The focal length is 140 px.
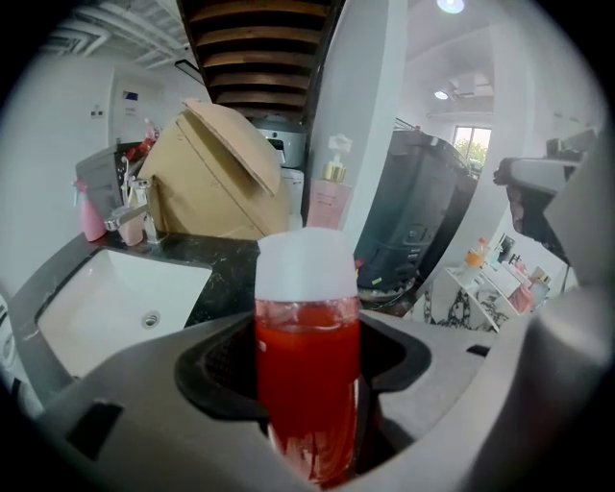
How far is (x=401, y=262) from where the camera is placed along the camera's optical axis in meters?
0.789

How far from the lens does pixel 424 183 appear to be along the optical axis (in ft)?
1.881

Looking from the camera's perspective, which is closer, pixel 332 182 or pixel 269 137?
pixel 332 182

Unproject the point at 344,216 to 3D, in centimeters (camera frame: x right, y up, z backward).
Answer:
(17.6, 11.7, -62.8)

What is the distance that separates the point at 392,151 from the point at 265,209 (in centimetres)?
67.7

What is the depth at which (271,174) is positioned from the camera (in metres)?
0.327

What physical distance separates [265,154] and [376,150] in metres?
0.395

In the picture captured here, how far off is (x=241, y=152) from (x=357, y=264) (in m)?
0.821

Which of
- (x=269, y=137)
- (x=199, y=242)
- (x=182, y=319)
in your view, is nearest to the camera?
(x=182, y=319)

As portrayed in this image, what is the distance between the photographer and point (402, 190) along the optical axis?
2.036 ft

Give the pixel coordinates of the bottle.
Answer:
(306, 365)

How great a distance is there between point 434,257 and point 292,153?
140.9cm

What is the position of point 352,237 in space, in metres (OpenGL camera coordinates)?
(0.217, 0.023, -0.646)

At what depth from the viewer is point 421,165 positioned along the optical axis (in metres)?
0.535

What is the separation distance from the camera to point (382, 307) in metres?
0.872

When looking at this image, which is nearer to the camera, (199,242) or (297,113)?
(199,242)

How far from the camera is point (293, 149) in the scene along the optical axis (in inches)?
43.49

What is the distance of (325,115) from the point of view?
108.0cm
